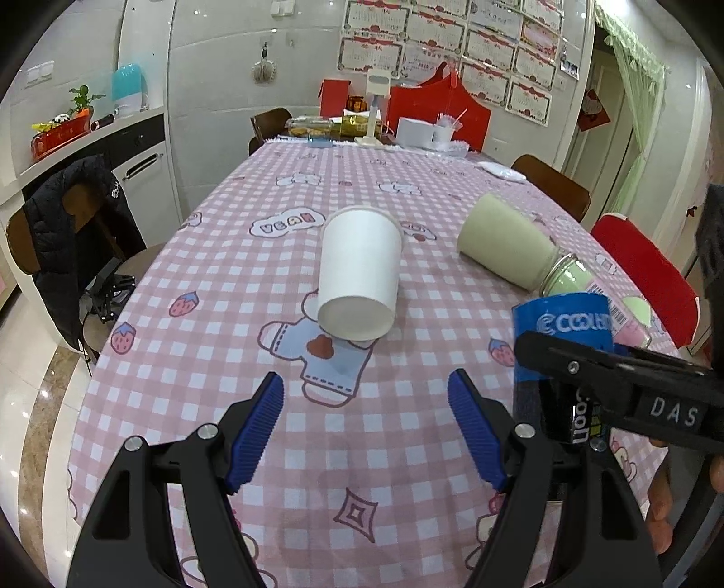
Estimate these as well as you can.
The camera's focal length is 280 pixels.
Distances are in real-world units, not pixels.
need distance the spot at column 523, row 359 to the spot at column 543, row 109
159.4cm
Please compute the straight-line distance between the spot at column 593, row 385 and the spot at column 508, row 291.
22.0cm
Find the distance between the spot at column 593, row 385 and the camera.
7.8cm
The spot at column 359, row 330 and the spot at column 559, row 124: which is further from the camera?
The spot at column 559, row 124
